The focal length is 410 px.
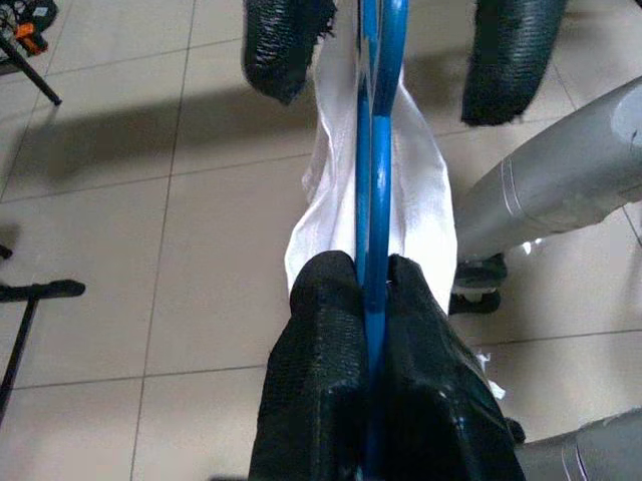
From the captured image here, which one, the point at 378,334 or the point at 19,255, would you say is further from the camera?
the point at 19,255

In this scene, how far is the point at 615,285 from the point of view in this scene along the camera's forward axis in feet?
2.658

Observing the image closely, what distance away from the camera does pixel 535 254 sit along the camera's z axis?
2.818ft

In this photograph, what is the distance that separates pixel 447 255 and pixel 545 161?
27.1 centimetres

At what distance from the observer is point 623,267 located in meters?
0.822

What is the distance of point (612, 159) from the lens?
31.8 centimetres

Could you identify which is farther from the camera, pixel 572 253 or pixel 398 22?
pixel 572 253

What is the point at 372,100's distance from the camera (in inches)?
2.89

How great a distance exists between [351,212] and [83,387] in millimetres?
978

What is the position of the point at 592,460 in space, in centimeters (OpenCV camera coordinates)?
(20.0, 16.5, 29.9)

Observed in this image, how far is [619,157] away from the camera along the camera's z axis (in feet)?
1.029

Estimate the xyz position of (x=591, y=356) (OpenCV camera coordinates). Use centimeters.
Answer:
(51.0, 22.4, 76.4)

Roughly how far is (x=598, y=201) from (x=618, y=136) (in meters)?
0.065

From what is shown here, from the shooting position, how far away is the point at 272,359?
0.069 metres

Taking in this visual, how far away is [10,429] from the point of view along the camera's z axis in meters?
0.854

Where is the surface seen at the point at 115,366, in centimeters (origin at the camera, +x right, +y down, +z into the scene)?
(-45.5, 28.0, 88.2)

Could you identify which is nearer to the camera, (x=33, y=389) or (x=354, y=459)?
(x=354, y=459)

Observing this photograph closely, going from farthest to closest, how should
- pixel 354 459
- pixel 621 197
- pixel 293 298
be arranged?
pixel 621 197 → pixel 293 298 → pixel 354 459

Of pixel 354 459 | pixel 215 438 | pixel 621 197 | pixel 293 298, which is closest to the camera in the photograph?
pixel 354 459

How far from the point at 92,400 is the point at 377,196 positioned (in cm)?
99.6

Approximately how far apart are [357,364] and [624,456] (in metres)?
0.324

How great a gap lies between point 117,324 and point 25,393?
23.5 cm

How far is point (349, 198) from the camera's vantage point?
0.119m
